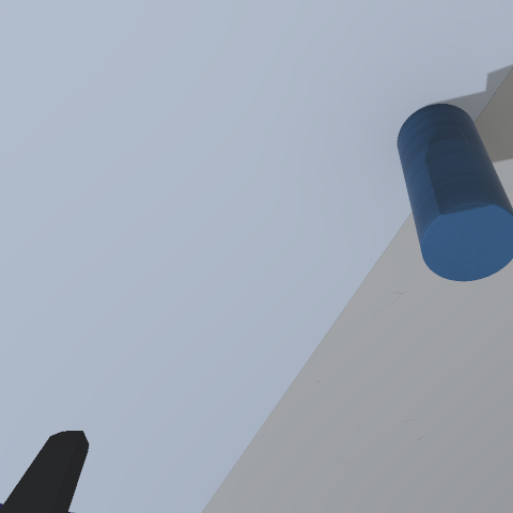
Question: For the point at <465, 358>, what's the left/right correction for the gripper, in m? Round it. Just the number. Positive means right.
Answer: 0.04

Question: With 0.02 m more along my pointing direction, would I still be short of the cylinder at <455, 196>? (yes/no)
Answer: Yes

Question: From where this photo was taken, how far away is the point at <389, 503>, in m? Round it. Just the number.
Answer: 0.28

